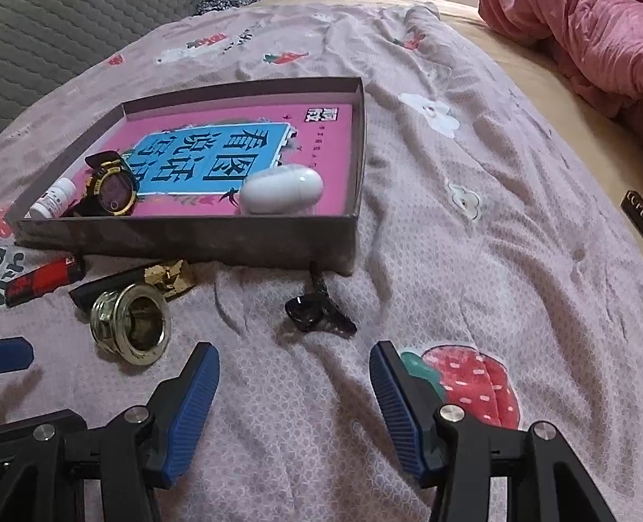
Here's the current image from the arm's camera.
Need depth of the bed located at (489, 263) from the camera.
7.5 in
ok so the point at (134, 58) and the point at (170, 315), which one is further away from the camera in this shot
the point at (134, 58)
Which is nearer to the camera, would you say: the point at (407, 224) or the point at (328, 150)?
the point at (407, 224)
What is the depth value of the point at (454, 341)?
5.9 in
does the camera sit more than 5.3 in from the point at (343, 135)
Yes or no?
yes
